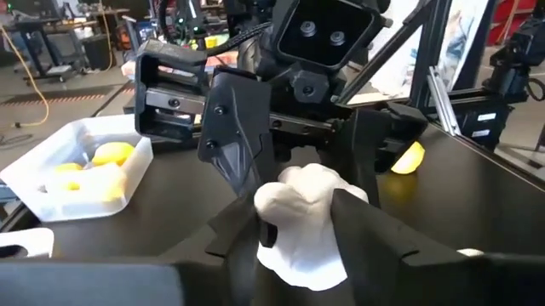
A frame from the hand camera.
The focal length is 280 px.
Between point (x=521, y=141) and point (x=465, y=130), the nearer to the camera turns out to be point (x=465, y=130).
The estimated depth of point (x=115, y=108) from the camera is 124 inches.
Point (x=303, y=194) has a depth from the camera of 4 inches.
